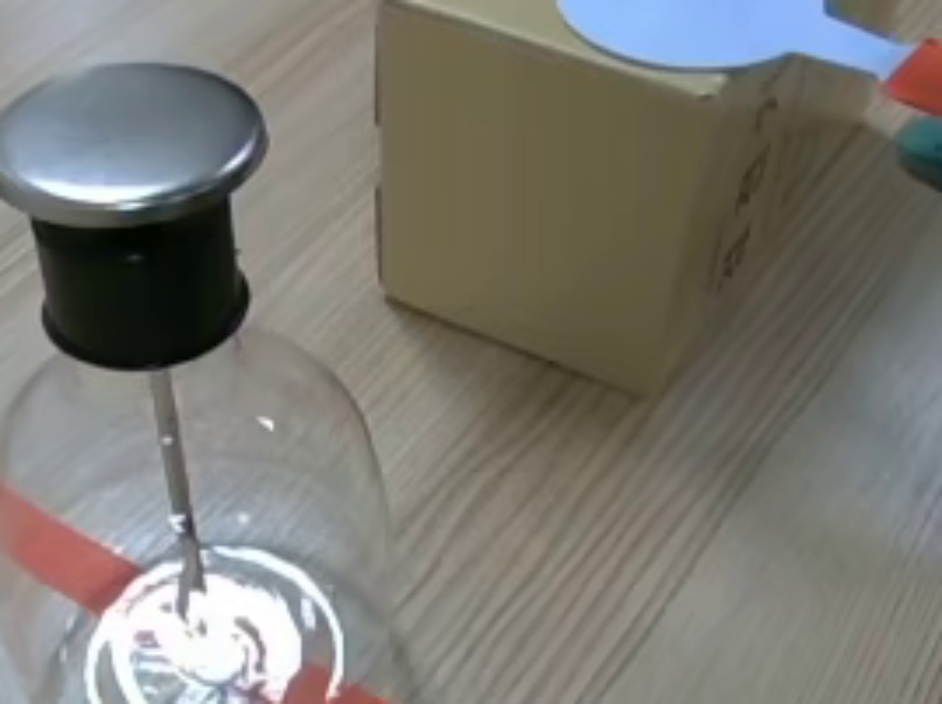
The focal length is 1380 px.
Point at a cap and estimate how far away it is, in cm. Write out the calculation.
Location: (124, 159)
Edges: (126, 64), (126, 369)
Size in the image = 369 - 64 = 305 px
True size ≈ 5.5 cm
Depth = focal length · true size / size in the image = 1380 · 5.5 / 305 = 24.9 cm
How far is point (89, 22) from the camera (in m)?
0.569
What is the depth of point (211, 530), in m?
0.281
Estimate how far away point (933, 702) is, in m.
0.336
